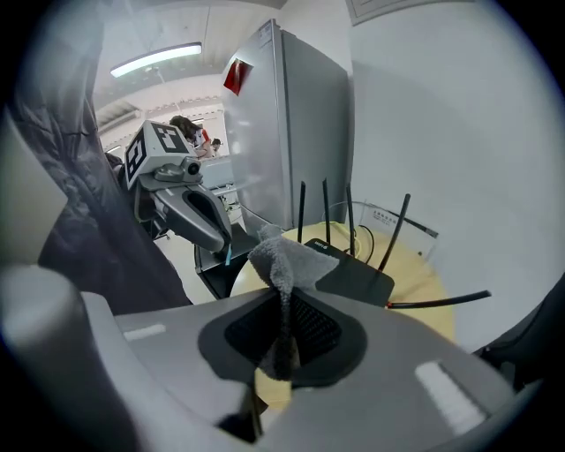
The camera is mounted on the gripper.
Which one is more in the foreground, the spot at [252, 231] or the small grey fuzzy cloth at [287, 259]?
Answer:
small grey fuzzy cloth at [287, 259]
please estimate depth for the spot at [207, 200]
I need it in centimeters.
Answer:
17.9
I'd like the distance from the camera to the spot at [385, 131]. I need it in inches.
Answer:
14.2
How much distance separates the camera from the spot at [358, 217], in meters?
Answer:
0.590
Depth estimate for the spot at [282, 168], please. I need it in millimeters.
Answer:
463
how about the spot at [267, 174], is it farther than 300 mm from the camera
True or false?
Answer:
True.
